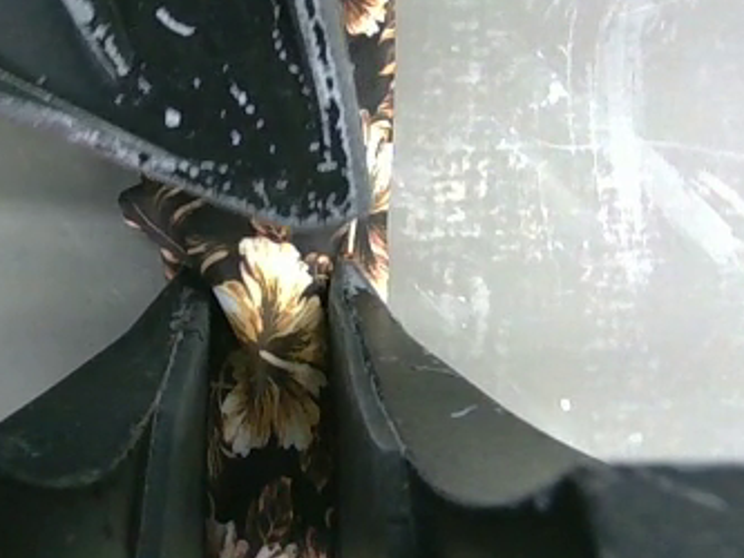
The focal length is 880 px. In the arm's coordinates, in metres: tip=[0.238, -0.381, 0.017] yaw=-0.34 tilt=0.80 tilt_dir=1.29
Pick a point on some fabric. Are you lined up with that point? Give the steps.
Fabric: at (271, 429)
Going straight down, the gripper lands at: (271, 285)
Gap right in the image ≈ 0.002 m
Gap up in the image ≈ -0.016 m
Image right, in the arm's axes = (cos(yaw), sin(yaw)) = (cos(-0.34), sin(-0.34)) = (0.943, -0.333)
Image up, in the arm's axes = (-sin(yaw), cos(yaw)) = (0.333, 0.943)
Move = gap right · image right + gap up · image up = 0.002 · (0.943, -0.333) + (-0.016) · (0.333, 0.943) = (-0.003, -0.016) m
Target = tip + move = (0.238, -0.381) + (-0.003, -0.016) = (0.235, -0.397) m
Distance to move = √((-0.003)² + (-0.016)²) = 0.016 m
Lined up (within 0.02 m)? 0.016 < 0.02, so yes
